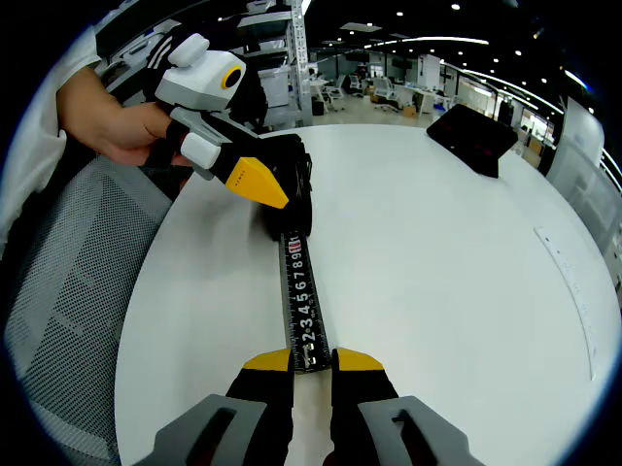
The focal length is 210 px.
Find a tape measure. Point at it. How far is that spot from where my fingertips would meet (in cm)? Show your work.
Where the fingertips would meet: pixel (321, 340), depth ≈ 12.5 cm
Tape measure: pixel (301, 303), depth ≈ 13.1 cm
Forward = object depth - fingertip depth = 13.1 - 12.5 = 0.6 cm
Right of the fingertips ≈ -1.3 cm
Down from the fingertips ≈ -2.4 cm
Straight-line distance = √(forward² + right² + down²) = √(0.6² + (-1.3)² + (-2.4)²) = 2.8 cm
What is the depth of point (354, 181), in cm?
26.6
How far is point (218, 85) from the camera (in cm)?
12.7
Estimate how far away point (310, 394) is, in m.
0.110
